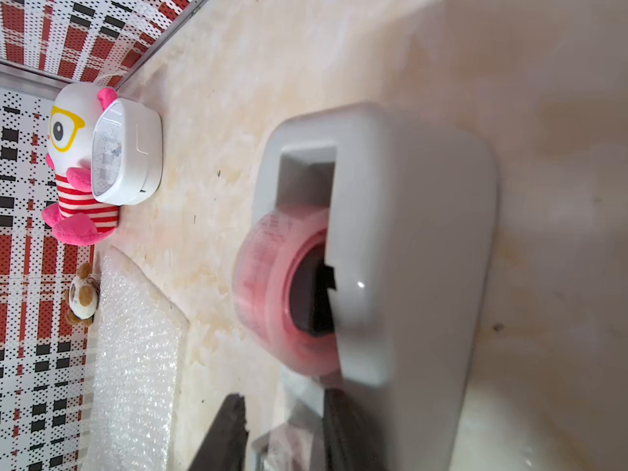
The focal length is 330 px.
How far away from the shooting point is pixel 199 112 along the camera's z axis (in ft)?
0.86

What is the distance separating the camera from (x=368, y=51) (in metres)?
0.14

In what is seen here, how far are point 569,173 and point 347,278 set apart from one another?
65 mm

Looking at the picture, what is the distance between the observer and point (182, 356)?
255 millimetres

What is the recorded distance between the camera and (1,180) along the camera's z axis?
20.36 inches

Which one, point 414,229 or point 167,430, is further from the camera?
point 167,430

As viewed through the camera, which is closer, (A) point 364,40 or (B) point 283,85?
(A) point 364,40

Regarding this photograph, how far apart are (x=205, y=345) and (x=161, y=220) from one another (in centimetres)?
13.8

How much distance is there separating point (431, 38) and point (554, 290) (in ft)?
0.29

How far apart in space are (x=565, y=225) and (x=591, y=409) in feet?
0.14

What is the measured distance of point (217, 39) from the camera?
248 millimetres

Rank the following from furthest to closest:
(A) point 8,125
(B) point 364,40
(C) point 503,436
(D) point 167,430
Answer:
(A) point 8,125 → (D) point 167,430 → (B) point 364,40 → (C) point 503,436

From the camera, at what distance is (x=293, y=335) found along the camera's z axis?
0.279 ft

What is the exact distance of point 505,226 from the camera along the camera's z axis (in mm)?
102

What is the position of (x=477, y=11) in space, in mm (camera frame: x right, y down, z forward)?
(52, -67, 112)

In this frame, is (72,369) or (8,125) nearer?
(8,125)

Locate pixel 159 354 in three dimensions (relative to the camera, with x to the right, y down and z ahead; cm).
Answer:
(-13.9, 9.9, 28.0)

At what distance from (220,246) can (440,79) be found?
0.16m

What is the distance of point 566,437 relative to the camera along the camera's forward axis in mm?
90

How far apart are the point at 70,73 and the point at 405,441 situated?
0.70 metres

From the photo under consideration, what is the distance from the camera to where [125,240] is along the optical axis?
0.41 m

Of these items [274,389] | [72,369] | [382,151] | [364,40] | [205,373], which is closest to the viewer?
[382,151]

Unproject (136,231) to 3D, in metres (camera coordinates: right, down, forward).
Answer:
(-0.213, -0.005, 0.371)
